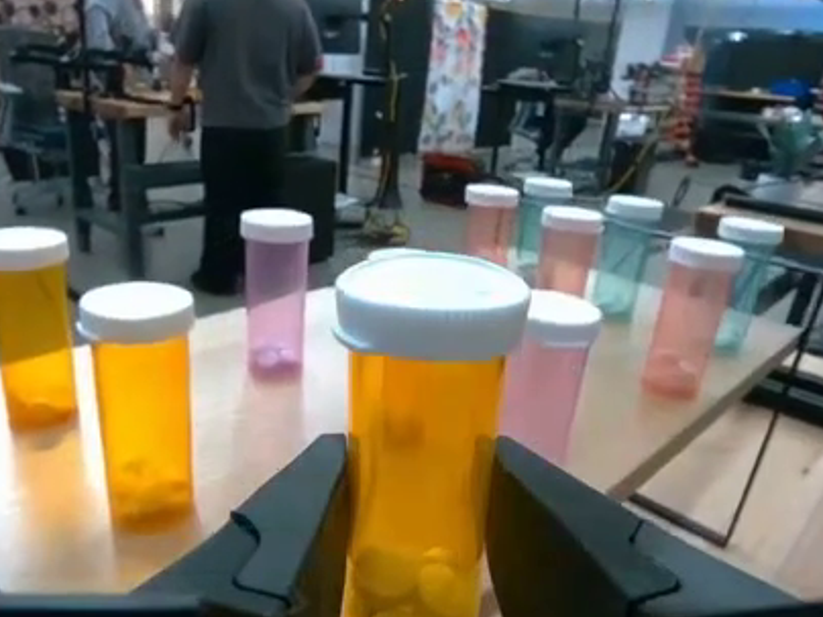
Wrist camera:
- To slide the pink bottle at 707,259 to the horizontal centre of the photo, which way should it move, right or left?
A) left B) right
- A
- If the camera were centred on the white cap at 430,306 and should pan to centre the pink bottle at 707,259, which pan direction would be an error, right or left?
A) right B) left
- B
